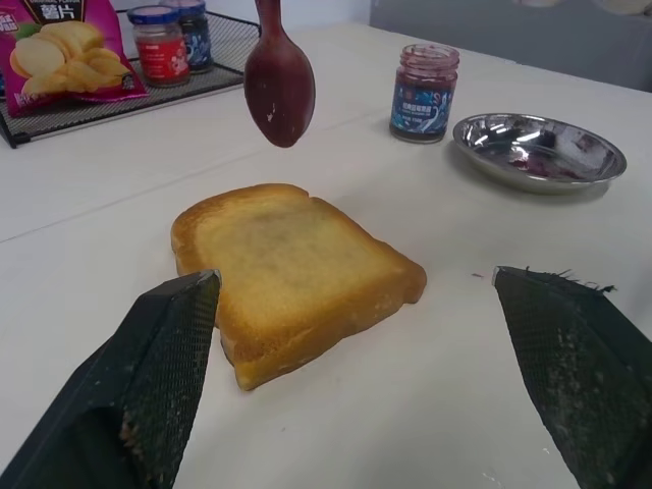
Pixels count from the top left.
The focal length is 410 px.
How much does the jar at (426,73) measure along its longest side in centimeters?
8.7 cm.
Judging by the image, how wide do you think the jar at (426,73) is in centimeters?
5.6 cm.
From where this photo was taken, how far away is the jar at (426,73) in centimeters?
35.9 cm.
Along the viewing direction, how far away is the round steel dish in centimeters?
36.7 cm.
